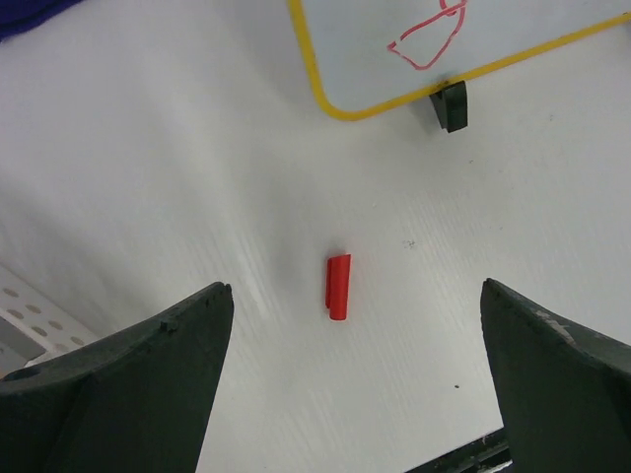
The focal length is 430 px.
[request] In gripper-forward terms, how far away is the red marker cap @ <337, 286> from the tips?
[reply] Approx. 2.6 inches.
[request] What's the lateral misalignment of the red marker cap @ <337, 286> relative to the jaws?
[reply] For the red marker cap @ <337, 286>: 0.4 inches to the left.
